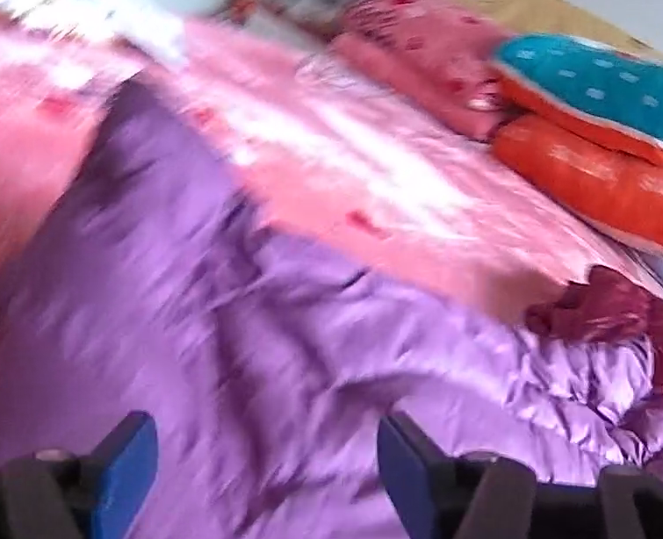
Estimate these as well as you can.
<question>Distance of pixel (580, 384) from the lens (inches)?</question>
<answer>18 in</answer>
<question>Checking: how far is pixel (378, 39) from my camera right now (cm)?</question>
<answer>185 cm</answer>
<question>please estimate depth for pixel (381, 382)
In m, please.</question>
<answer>0.31 m</answer>
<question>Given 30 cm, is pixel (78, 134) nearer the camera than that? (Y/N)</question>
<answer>N</answer>
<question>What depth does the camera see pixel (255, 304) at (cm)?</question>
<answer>31 cm</answer>
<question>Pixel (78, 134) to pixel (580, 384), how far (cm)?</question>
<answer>50 cm</answer>
